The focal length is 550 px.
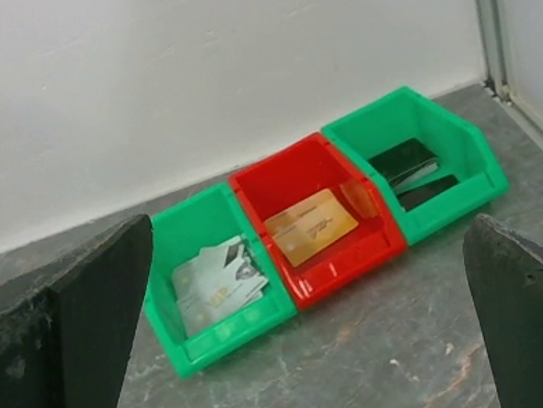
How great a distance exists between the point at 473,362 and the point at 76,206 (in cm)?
61.7

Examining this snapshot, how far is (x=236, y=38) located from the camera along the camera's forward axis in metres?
0.717

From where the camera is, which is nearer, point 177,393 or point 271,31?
point 177,393

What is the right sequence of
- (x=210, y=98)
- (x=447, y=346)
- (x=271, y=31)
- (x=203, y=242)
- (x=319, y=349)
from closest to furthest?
(x=447, y=346)
(x=319, y=349)
(x=203, y=242)
(x=271, y=31)
(x=210, y=98)

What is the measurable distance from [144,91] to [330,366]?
45.0 centimetres

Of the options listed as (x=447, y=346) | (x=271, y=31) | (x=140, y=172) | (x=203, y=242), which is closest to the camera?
(x=447, y=346)

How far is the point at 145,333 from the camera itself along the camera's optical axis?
0.605m

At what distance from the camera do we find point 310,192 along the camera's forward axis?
66.1 cm

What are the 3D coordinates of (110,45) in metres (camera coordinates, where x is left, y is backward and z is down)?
(0.206, -0.712, -0.203)

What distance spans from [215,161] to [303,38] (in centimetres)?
22.4

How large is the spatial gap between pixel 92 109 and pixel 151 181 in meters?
0.136

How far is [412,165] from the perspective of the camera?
62.8cm

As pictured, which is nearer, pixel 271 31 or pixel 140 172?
pixel 271 31

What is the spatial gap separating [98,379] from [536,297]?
0.291 ft

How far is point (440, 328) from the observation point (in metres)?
0.477

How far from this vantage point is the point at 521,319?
0.110 m

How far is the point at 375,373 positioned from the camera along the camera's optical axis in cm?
47.0

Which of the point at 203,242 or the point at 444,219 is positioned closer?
the point at 444,219

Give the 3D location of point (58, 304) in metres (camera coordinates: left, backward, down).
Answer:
(0.037, -0.100, 0.017)

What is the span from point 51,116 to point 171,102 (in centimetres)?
16.1

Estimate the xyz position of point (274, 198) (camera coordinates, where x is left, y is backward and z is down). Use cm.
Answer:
(-0.4, -65.2, -0.8)

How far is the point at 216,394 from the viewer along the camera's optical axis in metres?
0.515

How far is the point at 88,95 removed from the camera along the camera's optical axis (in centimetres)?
74.8
